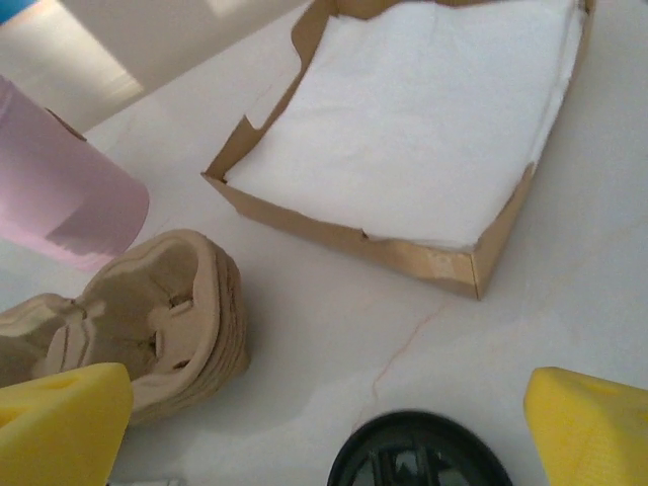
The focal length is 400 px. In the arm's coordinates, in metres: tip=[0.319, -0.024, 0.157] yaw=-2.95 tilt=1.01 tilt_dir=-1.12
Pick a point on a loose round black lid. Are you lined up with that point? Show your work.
Loose round black lid: pixel (420, 456)
Where the gripper would land if it went straight down: (416, 422)
Gap right in the image: about 0.001 m
Gap up in the image: about -0.015 m
Image right, in the arm's axes = (cos(yaw), sin(yaw)) = (cos(-2.95), sin(-2.95)) = (-0.982, -0.190)
Image up, in the arm's axes = (-sin(yaw), cos(yaw)) = (0.190, -0.982)
Move = gap right * image right + gap up * image up = 0.001 * (-0.982, -0.190) + (-0.015) * (0.190, -0.982) = (-0.004, 0.015) m
New position = tip + move = (0.319, -0.024) + (-0.004, 0.015) = (0.315, -0.009) m
Length of the move = sqrt((-0.004)^2 + 0.015^2) = 0.016 m
Lined up (within 0.02 m)? 0.016 < 0.02, so yes
